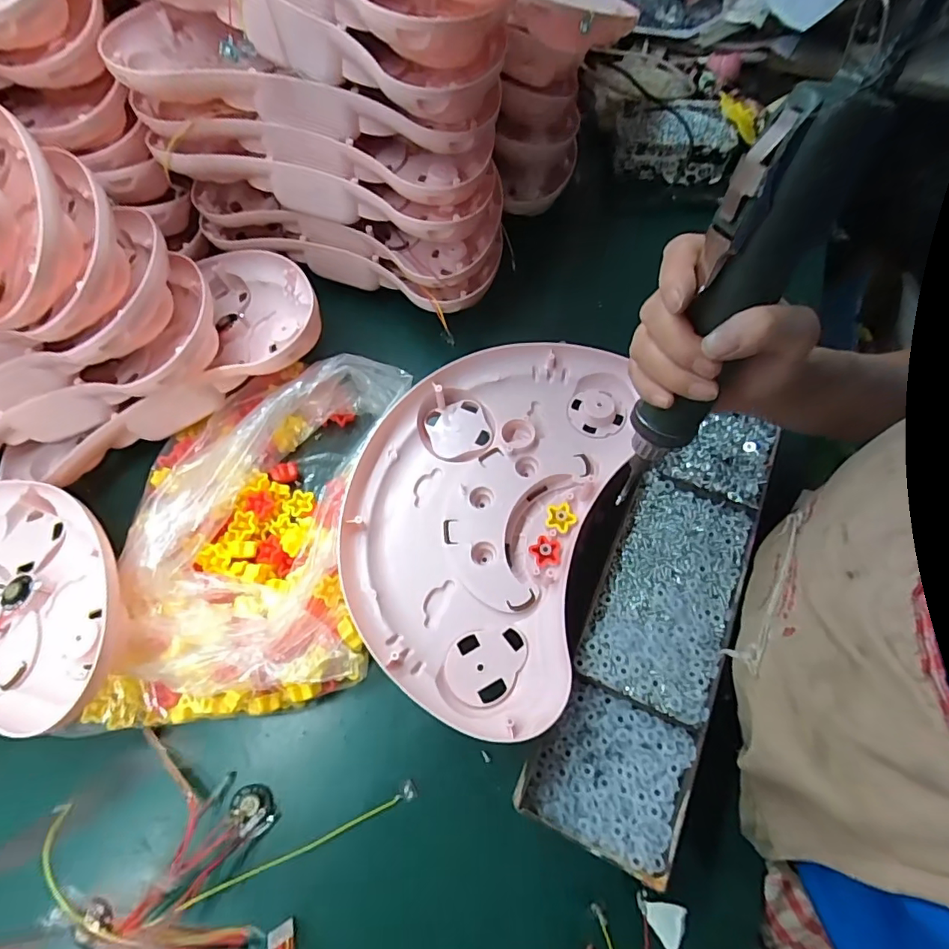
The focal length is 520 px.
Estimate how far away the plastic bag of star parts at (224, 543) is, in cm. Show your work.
Edge pixels: (269, 376), (266, 715)
Physical span parallel to the image plane ≈ 29.6 cm
Span in pixels = √((269 - 266)² + (715 - 376)²) = 339 px
Distance from the camera = focal length · physical span / span in pixels = 520 · 29.6 / 339 = 45.4 cm
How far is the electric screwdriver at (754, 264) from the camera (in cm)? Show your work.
Edge pixels: (872, 87), (618, 504)
Physical span parallel to the image plane ≈ 26.8 cm
Span in pixels = √((872 - 618)² + (504 - 87)²) = 488 px
Distance from the camera = focal length · physical span / span in pixels = 520 · 26.8 / 488 = 28.6 cm
